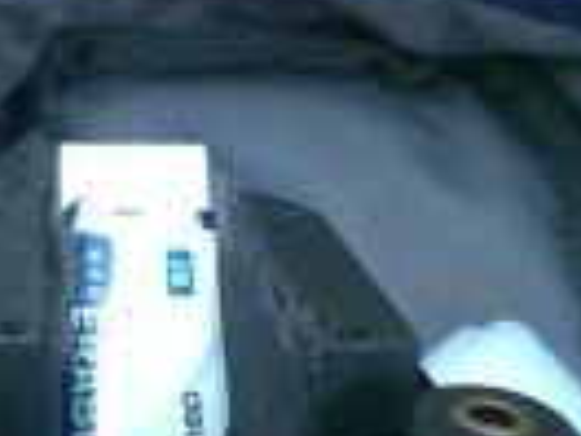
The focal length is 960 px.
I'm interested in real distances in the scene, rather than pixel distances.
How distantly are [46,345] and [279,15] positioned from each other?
0.090m

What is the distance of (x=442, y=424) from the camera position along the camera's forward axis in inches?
2.98

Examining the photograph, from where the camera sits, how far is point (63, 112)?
155mm

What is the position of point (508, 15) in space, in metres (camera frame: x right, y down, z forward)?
(0.029, -0.028, 0.144)

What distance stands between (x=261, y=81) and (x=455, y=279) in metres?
0.044

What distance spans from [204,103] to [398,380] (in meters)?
0.089

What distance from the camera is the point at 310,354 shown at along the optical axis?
0.078 metres

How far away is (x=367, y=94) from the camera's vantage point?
0.164 m

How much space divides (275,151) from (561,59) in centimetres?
4.3

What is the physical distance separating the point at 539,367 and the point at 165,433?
0.203 feet

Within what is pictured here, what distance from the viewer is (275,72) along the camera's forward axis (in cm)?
16.3

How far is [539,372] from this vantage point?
5.25 inches

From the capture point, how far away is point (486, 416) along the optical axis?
80 mm

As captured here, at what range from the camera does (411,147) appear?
161mm

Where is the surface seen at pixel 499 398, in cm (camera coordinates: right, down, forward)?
(1.6, 1.5, 8.1)

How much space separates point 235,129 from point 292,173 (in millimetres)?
12

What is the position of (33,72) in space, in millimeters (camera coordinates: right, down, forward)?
(-41, -23, 149)

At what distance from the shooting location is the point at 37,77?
0.492 feet
